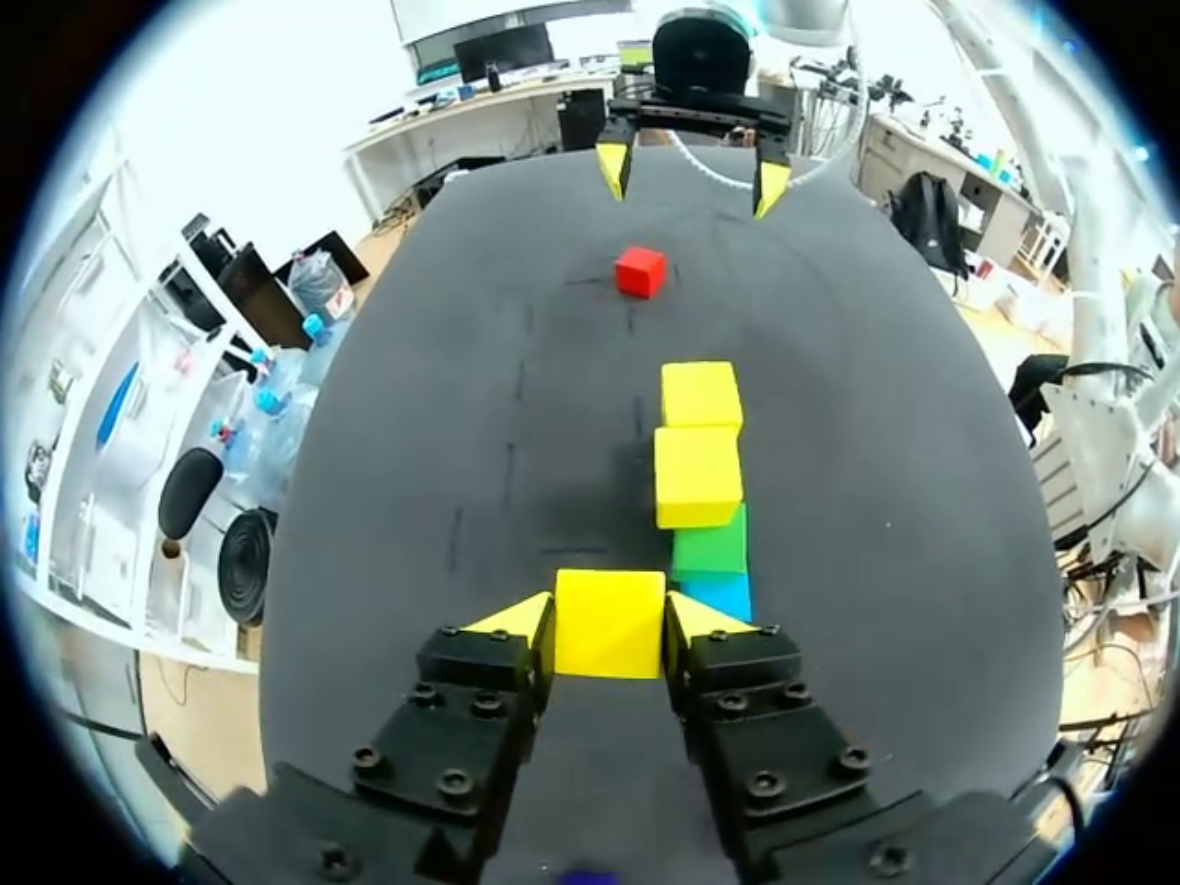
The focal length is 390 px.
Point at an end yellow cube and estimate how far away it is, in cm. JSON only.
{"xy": [697, 391], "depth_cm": 15.0}
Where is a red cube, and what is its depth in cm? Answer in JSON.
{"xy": [640, 268], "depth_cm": 28.3}
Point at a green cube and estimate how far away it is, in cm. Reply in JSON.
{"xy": [703, 552], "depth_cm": 14.9}
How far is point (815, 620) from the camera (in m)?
0.181
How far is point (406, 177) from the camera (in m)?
2.233
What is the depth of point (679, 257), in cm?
33.3
